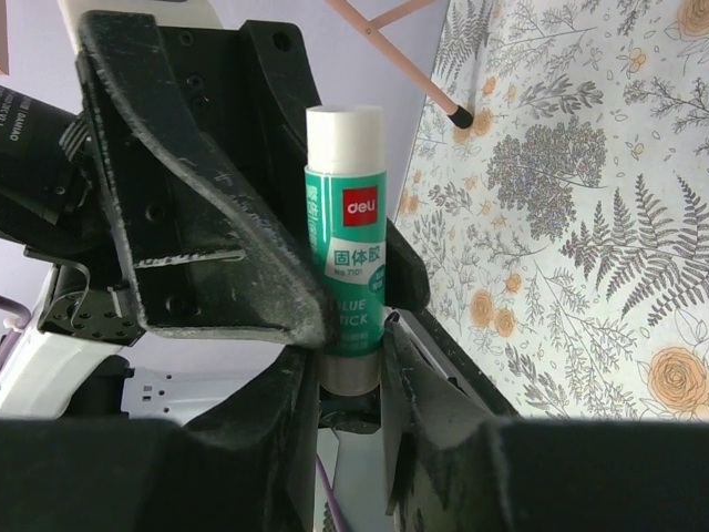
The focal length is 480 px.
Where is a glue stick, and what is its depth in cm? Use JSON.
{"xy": [343, 128], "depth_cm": 10.3}
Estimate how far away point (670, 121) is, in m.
0.317
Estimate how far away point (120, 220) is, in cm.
14.9
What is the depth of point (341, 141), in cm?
10.4
